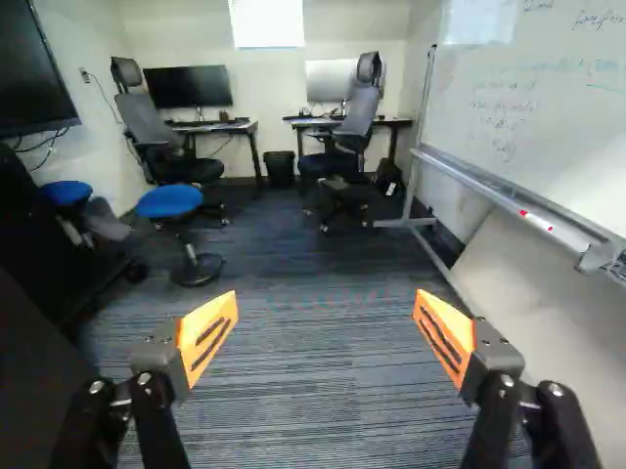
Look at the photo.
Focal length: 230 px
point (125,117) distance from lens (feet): 5.4
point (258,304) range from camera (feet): 4.5
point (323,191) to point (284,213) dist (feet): 2.2
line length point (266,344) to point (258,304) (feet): 0.9
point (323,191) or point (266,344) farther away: point (323,191)
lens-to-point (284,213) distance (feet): 7.7
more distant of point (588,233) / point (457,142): point (457,142)
